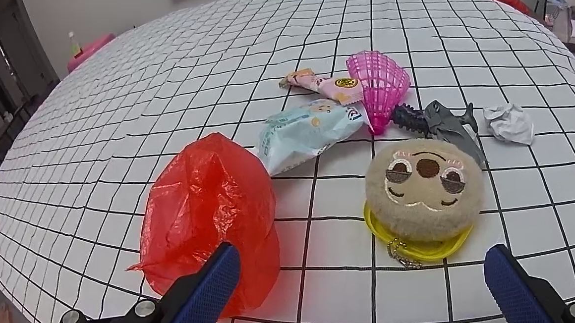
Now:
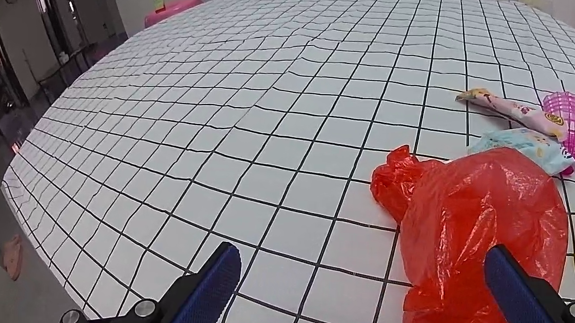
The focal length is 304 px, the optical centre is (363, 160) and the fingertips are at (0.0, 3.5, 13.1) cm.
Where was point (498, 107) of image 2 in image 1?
[303, 84]
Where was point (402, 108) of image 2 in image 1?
[230, 107]
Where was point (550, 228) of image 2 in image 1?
[228, 204]
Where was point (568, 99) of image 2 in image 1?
[370, 58]
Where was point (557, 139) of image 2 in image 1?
[342, 103]
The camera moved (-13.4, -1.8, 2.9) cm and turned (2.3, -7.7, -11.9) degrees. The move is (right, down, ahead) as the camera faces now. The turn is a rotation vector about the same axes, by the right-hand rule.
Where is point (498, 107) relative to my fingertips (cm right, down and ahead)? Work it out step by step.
In image 1: (303, 84)
Lens distortion: too large to triangulate
Depth: about 27.1 cm
Right of the camera: about 13.1 cm
Down from the camera: about -5.1 cm
Offset = (right, down, depth) - fingertips = (13.1, -5.1, 27.1) - (0.0, 3.5, 13.1) = (13.1, -8.6, 14.0) cm
Would closing now pinch that exact spot? no
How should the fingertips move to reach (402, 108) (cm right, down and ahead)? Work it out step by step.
In image 1: (230, 107)
Lens distortion: too large to triangulate
Depth: about 31.2 cm
Right of the camera = (x - centre x) * depth / focal length = (402 - 363) * 31.2 / 304 = 4.0 cm
Down from the camera = (y - centre y) * depth / focal length = (108 - 160) * 31.2 / 304 = -5.3 cm
Offset = (right, down, depth) - fingertips = (4.0, -5.3, 31.2) - (0.0, 3.5, 13.1) = (4.0, -8.8, 18.1) cm
Would closing now pinch that exact spot? no
